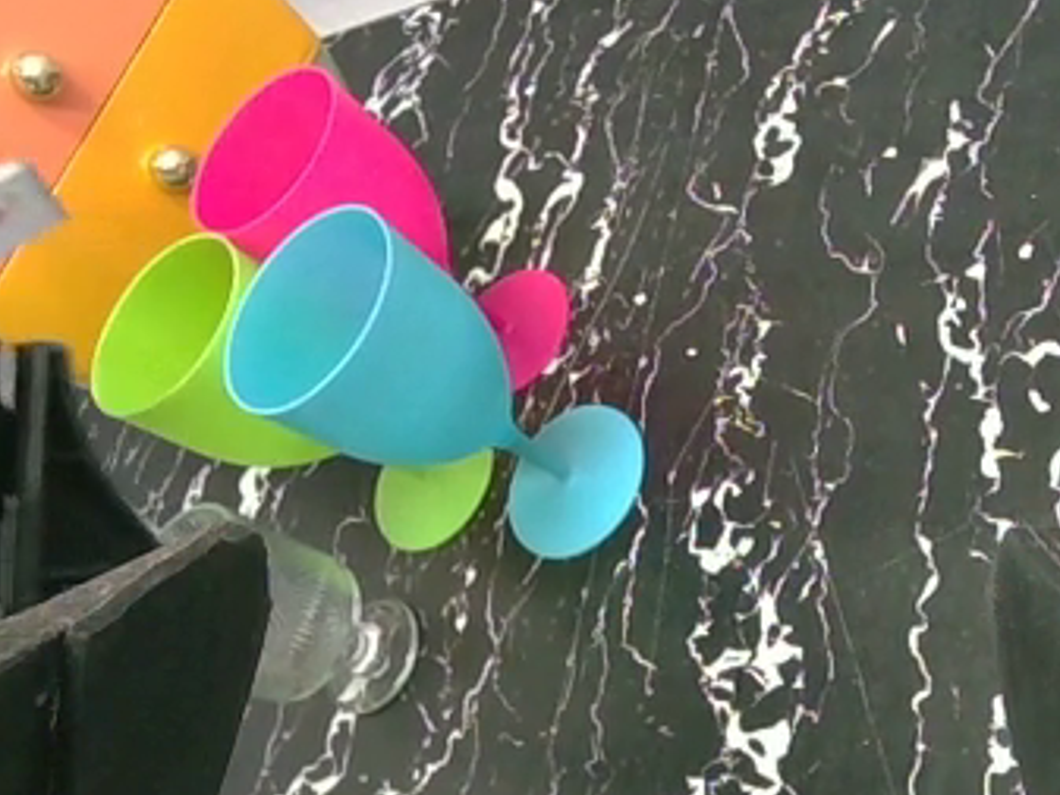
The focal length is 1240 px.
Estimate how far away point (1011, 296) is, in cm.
48.6
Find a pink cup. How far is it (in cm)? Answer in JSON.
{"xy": [353, 168], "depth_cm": 49.9}
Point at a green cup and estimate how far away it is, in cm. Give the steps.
Pixel: (158, 372)
Opposite edges: (147, 267), (226, 459)
Span in the image = √((226 − 147)² + (459 − 267)²) = 208 px
Physical span ≈ 8.8 cm
Depth = focal length × physical span ÷ span in the image = 1240 × 8.8 ÷ 208 = 52.5 cm
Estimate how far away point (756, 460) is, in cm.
51.7
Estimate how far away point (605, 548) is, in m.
0.539
